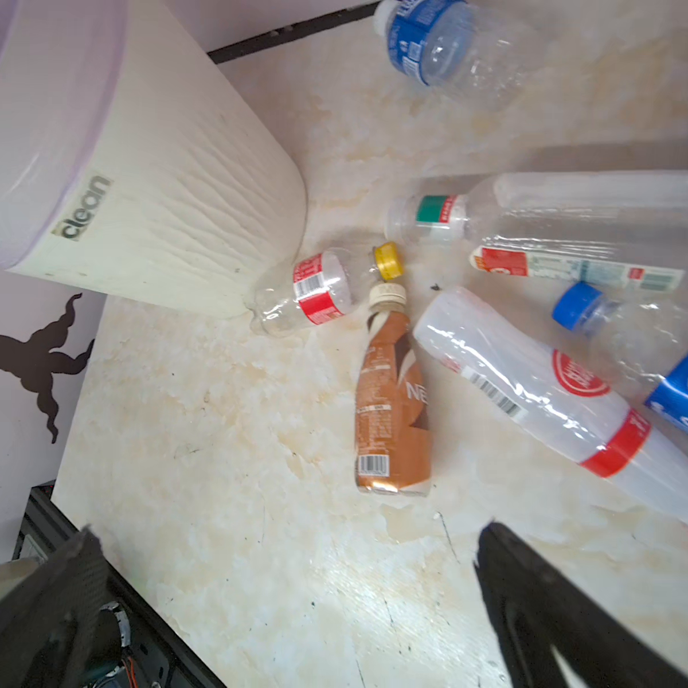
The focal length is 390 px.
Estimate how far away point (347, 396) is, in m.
0.378
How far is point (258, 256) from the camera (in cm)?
39.9
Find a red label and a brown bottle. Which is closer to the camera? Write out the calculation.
Red label: at (620, 450), depth ≈ 22.6 cm
Brown bottle: at (391, 397), depth ≈ 29.7 cm
Depths: 22.6 < 29.7
Answer: red label
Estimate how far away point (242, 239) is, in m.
0.371
